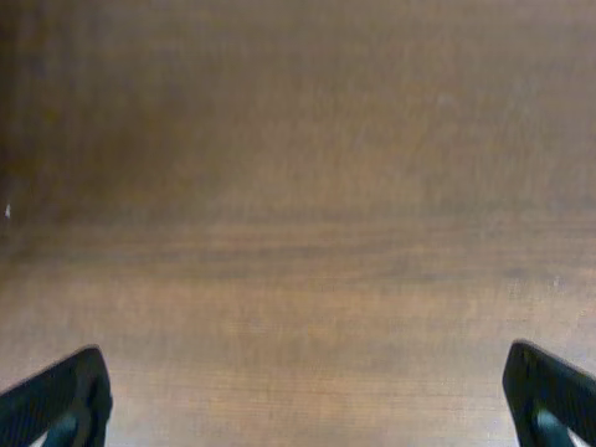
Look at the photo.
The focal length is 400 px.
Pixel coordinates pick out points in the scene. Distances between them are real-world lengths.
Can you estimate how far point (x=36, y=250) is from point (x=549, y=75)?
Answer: About 338 millimeters.
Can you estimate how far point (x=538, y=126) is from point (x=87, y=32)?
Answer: About 302 millimeters.
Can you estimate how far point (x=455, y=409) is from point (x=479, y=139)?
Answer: About 158 millimeters.
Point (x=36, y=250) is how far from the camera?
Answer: About 245 millimeters.
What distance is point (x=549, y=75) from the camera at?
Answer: About 253 millimeters.
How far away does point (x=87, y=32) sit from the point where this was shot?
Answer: About 275 millimeters.
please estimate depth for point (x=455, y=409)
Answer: About 216 millimeters.
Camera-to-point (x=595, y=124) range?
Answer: About 245 millimeters.
